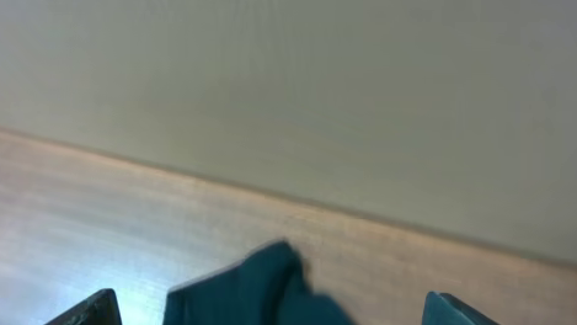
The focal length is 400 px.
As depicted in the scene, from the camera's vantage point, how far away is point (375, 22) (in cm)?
23.8

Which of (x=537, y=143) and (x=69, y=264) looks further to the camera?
(x=69, y=264)

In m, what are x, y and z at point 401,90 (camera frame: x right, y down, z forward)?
(0.076, -0.049, 0.271)

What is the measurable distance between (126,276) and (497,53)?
39.5 centimetres

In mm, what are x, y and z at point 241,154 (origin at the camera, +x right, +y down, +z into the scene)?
(-49, -8, 414)

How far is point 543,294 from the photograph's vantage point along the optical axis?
0.354 metres

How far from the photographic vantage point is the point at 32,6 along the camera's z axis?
1.137 feet

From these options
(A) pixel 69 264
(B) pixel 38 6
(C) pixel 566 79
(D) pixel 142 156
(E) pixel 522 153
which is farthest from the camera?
(D) pixel 142 156

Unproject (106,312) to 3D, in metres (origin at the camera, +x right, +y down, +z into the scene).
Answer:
(-0.039, 0.032, 0.084)

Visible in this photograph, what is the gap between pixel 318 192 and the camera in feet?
1.380

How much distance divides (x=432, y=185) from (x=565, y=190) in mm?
93

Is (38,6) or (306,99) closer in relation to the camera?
(306,99)

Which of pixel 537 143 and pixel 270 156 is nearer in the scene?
pixel 537 143

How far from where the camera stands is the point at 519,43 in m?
0.216

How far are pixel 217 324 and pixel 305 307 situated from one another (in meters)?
0.083

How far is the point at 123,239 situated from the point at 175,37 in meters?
0.255

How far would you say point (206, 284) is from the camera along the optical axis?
394mm

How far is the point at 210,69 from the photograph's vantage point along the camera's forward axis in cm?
32.6

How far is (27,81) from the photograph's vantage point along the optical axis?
1.511 ft

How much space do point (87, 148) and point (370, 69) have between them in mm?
446

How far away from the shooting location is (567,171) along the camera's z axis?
275 mm

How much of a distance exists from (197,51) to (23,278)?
334 mm

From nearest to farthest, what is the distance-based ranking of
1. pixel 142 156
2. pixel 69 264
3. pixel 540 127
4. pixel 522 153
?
1. pixel 540 127
2. pixel 522 153
3. pixel 69 264
4. pixel 142 156
